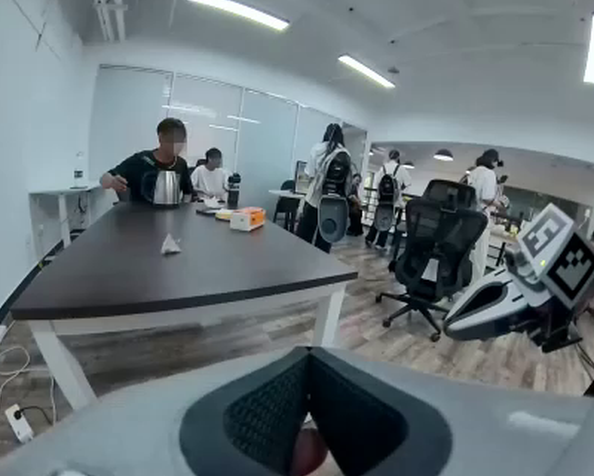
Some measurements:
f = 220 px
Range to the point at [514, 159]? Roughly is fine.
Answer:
Estimated at 325 centimetres.
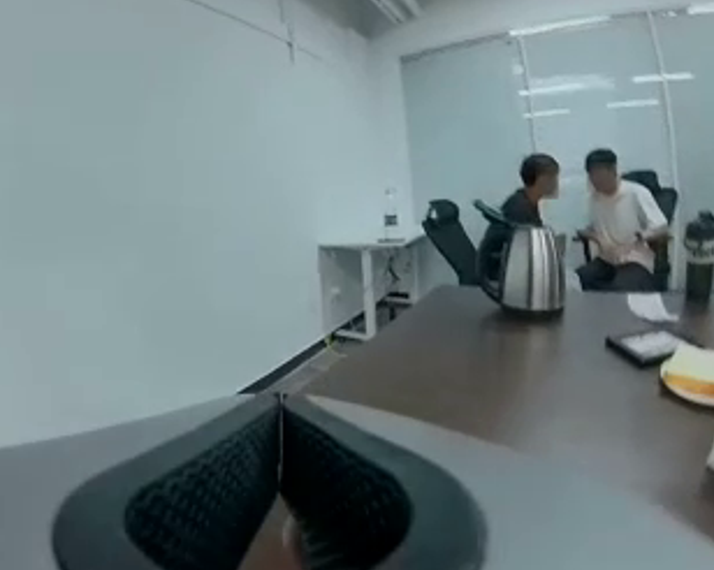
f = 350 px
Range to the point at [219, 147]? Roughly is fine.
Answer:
Estimated at 156 centimetres.
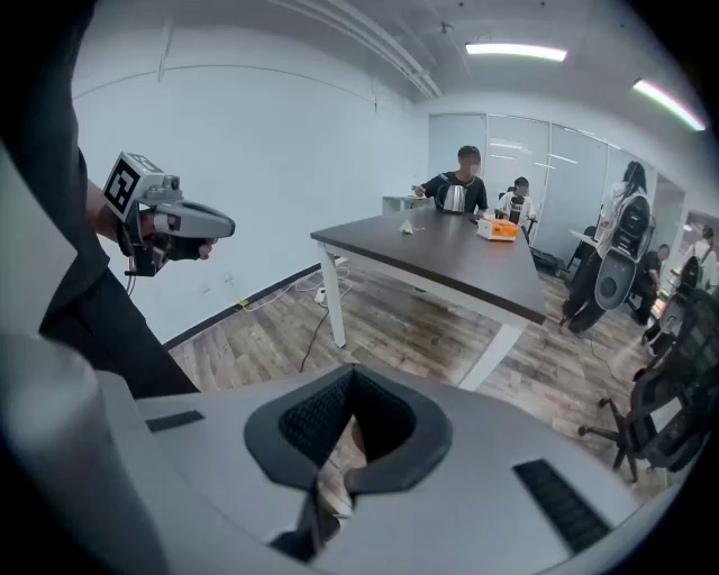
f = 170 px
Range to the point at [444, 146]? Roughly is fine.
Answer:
Estimated at 250 centimetres.
